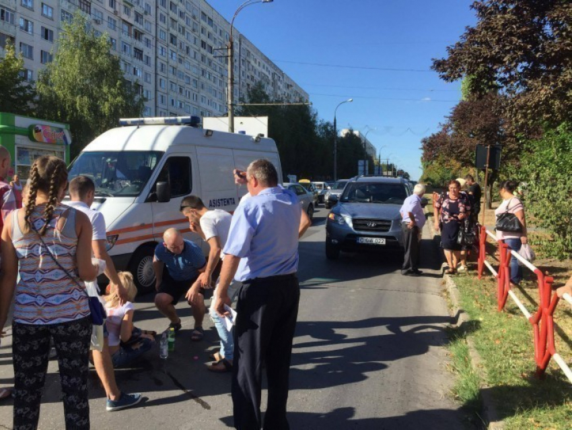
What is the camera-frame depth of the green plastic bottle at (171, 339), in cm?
485.5
